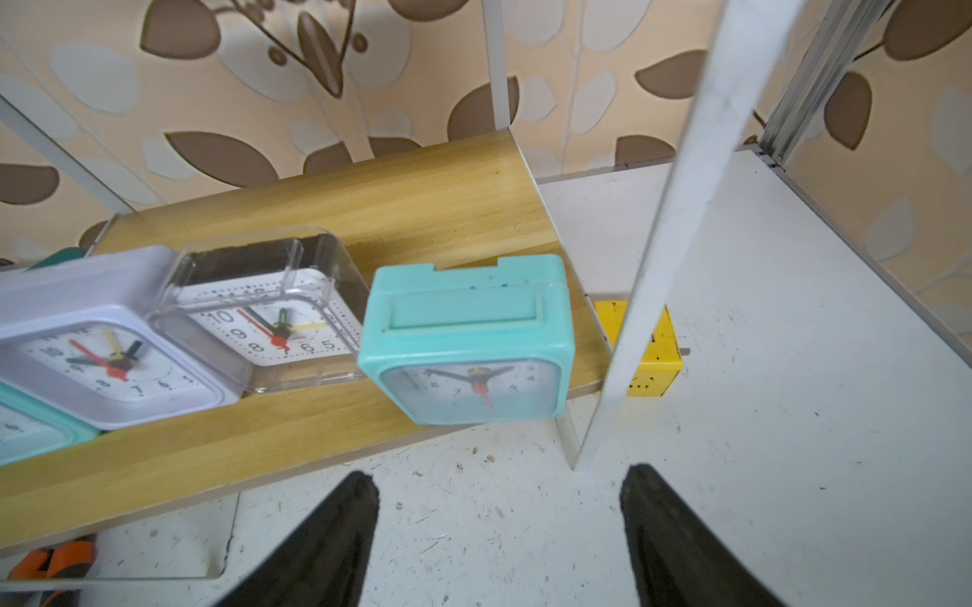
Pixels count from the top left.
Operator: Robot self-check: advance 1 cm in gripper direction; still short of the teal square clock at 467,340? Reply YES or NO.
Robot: YES.
